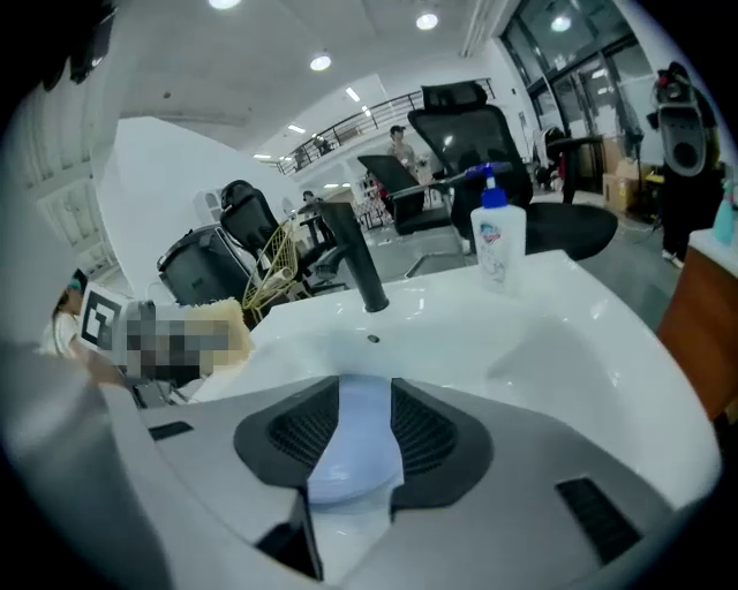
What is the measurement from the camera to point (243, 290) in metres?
1.23

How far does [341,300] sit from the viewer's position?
37.3cm

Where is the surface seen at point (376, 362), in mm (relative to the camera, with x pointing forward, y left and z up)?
(300, -14, -123)

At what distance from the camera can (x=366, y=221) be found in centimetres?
439.2

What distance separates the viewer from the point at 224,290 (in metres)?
1.08

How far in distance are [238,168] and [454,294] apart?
3.46 meters

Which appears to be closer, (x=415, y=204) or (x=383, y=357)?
(x=383, y=357)

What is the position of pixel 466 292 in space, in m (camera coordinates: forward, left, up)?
(0.249, -0.151, 0.002)

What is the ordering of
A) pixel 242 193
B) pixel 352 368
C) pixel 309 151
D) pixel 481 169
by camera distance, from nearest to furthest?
1. pixel 481 169
2. pixel 352 368
3. pixel 242 193
4. pixel 309 151

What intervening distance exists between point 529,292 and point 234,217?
1.50 m

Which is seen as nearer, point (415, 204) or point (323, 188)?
point (415, 204)

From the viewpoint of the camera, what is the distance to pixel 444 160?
0.58 meters

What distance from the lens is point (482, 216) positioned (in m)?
0.19

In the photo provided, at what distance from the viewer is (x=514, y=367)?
0.640 feet

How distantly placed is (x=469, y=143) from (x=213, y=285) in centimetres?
173.4

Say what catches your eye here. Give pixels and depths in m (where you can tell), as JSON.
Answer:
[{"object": "white pump bottle", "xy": [497, 237], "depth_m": 0.179}, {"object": "plate", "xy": [352, 445]}, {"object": "black faucet", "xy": [359, 272], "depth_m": 0.270}]

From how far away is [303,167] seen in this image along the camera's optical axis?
460.0 centimetres

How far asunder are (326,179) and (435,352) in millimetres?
5899
